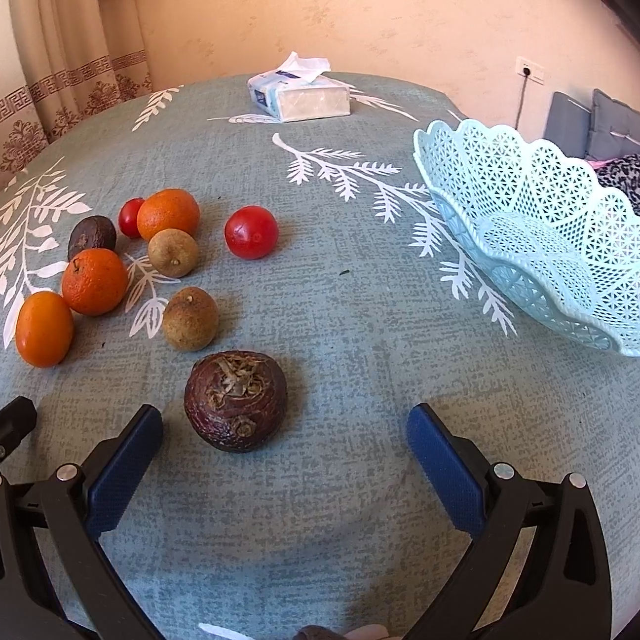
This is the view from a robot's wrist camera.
Prompt: Measuring sideways from the light blue lattice basket @ x=505, y=199, which edge of the frame, right or left, could a ruler reach only in the longest distance?
Response: left

Prompt: When the wrinkled dark fruit @ x=236, y=393 is pulled away from the dark brown round fruit @ x=91, y=232, which side of the wrinkled dark fruit @ x=236, y=393 goes last, left or right?
Response: left

